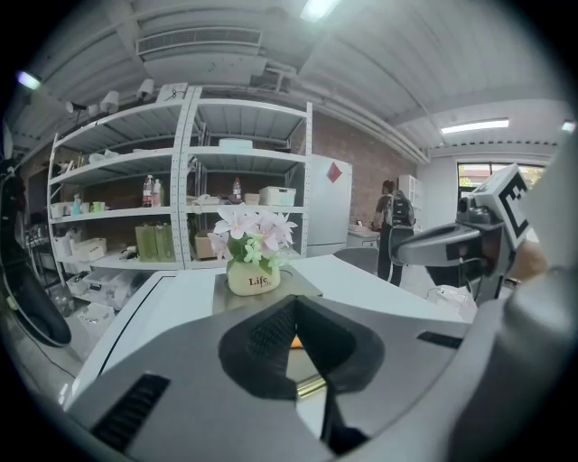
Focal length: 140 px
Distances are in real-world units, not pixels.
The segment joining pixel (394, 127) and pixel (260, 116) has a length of 2.85 m.
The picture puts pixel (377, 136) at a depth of 2.07 m.
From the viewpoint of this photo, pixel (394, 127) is 2.02 m away.
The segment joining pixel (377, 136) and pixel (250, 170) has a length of 2.50 m.
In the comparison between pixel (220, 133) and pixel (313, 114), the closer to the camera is pixel (220, 133).
